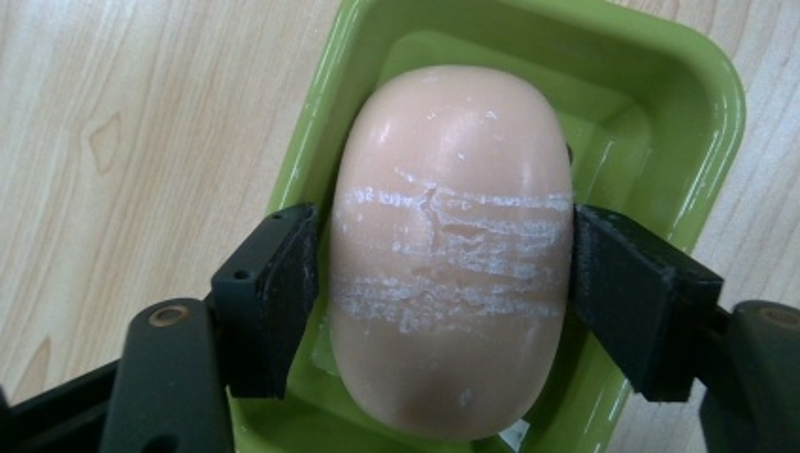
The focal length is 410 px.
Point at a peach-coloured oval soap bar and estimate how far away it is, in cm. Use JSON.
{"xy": [451, 231], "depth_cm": 7.5}
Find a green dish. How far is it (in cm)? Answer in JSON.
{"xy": [634, 78], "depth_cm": 9.7}
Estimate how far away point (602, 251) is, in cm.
7.8
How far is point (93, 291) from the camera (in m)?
0.145
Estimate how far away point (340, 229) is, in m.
0.084
